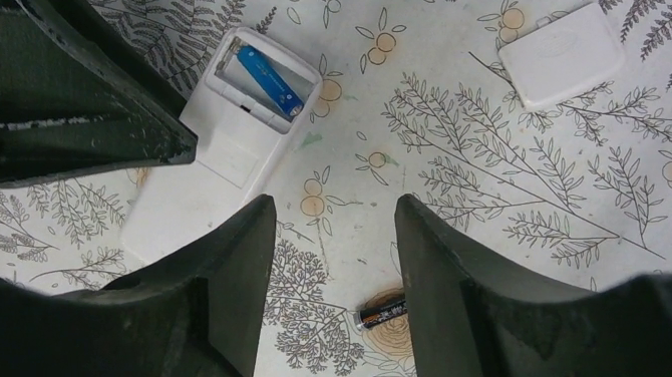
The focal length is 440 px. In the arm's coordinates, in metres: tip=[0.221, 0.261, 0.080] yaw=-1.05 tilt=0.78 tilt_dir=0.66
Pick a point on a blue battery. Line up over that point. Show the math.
Blue battery: pixel (281, 93)
Going straight down, the gripper lands at: (356, 171)
Offset right in the image ≈ -0.034 m
Offset up in the image ≈ 0.039 m
Image right, in the arm's axes = (cos(yaw), sin(yaw)) = (cos(-1.05), sin(-1.05)) = (0.498, -0.867)
Image up, in the arm's axes = (-sin(yaw), cos(yaw)) = (0.867, 0.498)
Move = offset right × image right + offset up × image up = -0.034 × (0.498, -0.867) + 0.039 × (0.867, 0.498) = (0.017, 0.049) m
Target = tip + move = (0.221, 0.261) + (0.017, 0.049) = (0.238, 0.310) m
Length of the move = √(0.017² + 0.049²) = 0.052 m
Lined up before the move (within 0.02 m)? 0.052 ≥ 0.02, so no
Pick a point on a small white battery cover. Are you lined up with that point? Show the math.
Small white battery cover: pixel (565, 58)
Going straight down, the gripper lands at: (356, 171)
Offset right in the image ≈ 0.097 m
Offset up in the image ≈ 0.055 m
Image right, in the arm's axes = (cos(yaw), sin(yaw)) = (cos(-1.05), sin(-1.05)) = (0.498, -0.867)
Image up, in the arm's axes = (-sin(yaw), cos(yaw)) = (0.867, 0.498)
Move = offset right × image right + offset up × image up = 0.097 × (0.498, -0.867) + 0.055 × (0.867, 0.498) = (0.096, -0.057) m
Target = tip + move = (0.221, 0.261) + (0.096, -0.057) = (0.317, 0.204) m
Length of the move = √(0.096² + (-0.057)²) = 0.112 m
Lined up (within 0.02 m)? 0.112 ≥ 0.02, so no
